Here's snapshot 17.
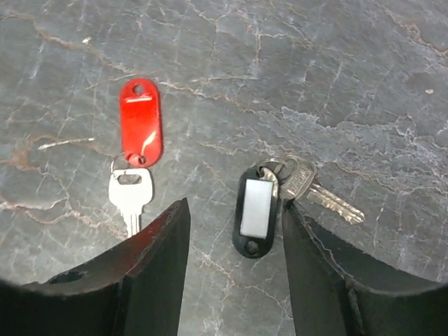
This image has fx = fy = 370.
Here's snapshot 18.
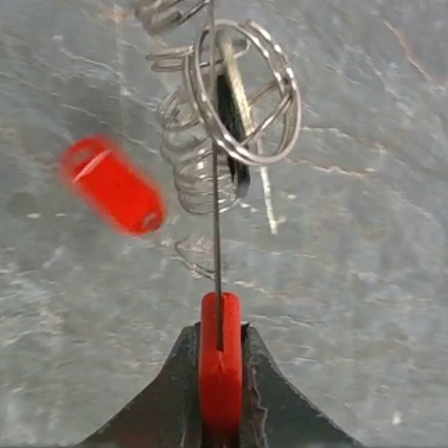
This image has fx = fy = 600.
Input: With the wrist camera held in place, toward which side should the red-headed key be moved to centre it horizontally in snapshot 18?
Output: right
